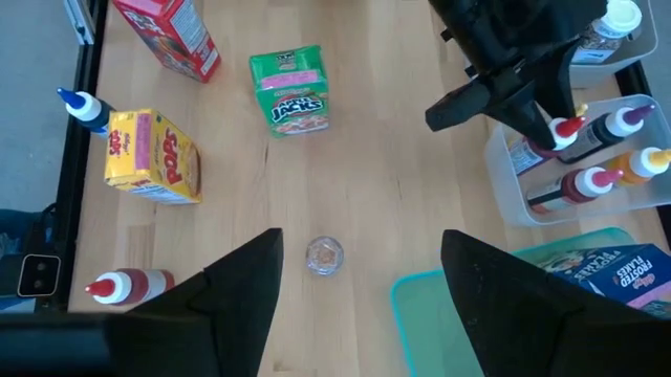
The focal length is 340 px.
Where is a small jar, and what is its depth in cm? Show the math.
Location: (324, 254)
Edges: (325, 236), (325, 275)
Apparent size = 275 - 236 = 39 px
True size ≈ 4.1 cm
Depth = focal length × true size / apparent size = 340 × 4.1 / 39 = 35.7 cm
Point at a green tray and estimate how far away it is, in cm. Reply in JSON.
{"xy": [420, 304], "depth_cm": 38.9}
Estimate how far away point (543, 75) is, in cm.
30.8
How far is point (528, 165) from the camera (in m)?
0.370
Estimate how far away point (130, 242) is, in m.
0.408
